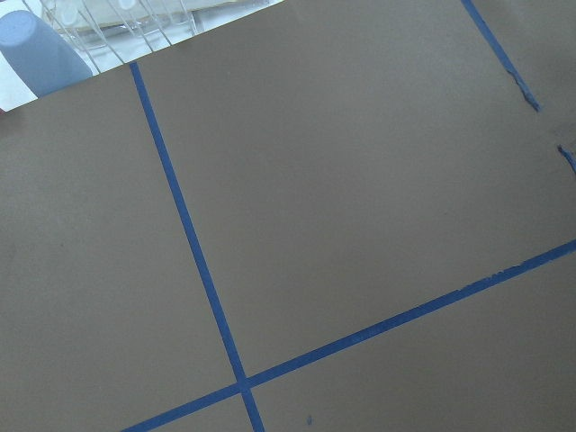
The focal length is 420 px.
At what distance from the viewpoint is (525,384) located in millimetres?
394

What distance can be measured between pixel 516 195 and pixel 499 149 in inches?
2.10

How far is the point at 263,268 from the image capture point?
17.35 inches

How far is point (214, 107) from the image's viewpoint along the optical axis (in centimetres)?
49.2

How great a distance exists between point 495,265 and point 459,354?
3.81 inches

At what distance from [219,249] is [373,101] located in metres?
0.242

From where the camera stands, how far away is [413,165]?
0.456m

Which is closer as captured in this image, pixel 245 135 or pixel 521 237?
pixel 521 237

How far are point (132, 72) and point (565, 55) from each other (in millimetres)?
508

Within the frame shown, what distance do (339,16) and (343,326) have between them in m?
0.365

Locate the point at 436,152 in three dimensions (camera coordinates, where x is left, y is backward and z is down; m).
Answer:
(-0.162, -0.457, -0.072)

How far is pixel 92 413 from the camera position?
41.8cm

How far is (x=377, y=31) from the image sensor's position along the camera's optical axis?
0.500 m

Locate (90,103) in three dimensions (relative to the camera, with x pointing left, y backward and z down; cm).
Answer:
(23.9, -50.5, -14.0)

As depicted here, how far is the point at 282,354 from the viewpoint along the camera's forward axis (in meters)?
0.418

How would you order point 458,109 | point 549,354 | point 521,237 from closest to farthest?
point 549,354
point 521,237
point 458,109

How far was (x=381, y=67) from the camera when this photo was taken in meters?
0.488

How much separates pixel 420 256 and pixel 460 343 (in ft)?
0.301

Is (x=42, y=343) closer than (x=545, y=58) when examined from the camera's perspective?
Yes

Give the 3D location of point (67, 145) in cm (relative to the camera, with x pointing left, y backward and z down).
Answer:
(26.0, -49.4, -8.6)

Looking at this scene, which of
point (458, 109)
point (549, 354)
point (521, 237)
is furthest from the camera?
point (458, 109)

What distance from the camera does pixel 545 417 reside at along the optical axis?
38.6 cm

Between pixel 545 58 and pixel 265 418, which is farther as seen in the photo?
pixel 545 58
